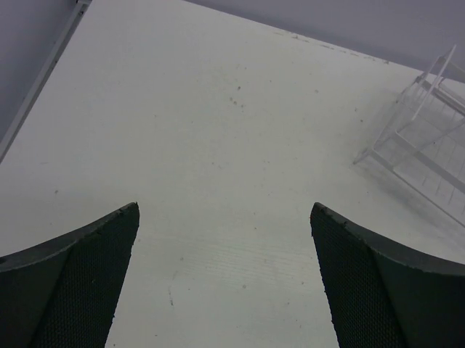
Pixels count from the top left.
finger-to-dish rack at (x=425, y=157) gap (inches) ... 15.5
